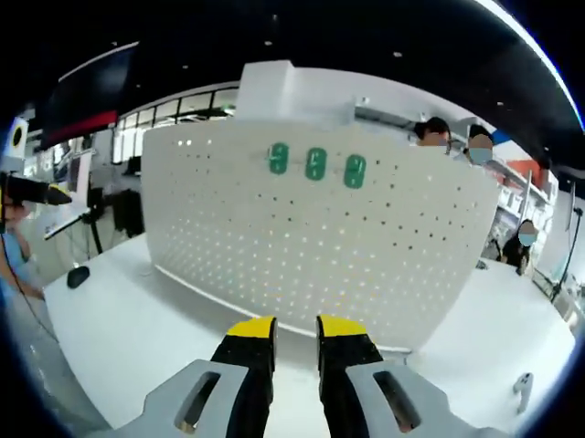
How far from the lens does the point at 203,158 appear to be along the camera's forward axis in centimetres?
28.9

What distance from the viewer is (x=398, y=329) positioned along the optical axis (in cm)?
28.7

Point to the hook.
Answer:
[523,388]

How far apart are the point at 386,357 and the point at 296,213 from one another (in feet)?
1.093

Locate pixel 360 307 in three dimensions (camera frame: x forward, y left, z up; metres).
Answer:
(0.293, -0.108, -0.136)

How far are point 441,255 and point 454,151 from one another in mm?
2918

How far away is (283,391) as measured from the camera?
219mm

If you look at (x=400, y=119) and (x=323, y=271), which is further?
(x=400, y=119)

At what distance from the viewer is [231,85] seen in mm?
2859

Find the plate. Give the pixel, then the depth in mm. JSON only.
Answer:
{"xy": [311, 246], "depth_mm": 284}

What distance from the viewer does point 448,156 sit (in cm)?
19.0

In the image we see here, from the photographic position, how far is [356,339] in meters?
0.077

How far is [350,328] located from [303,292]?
234 mm

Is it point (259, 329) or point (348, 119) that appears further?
point (348, 119)

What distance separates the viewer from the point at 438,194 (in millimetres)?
209

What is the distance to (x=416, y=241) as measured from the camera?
0.776ft

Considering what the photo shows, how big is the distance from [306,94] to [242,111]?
3.185ft

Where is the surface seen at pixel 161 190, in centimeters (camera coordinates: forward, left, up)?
(34.3, 29.4, 7.9)

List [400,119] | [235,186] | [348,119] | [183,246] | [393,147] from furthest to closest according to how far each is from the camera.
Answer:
[348,119]
[400,119]
[183,246]
[235,186]
[393,147]
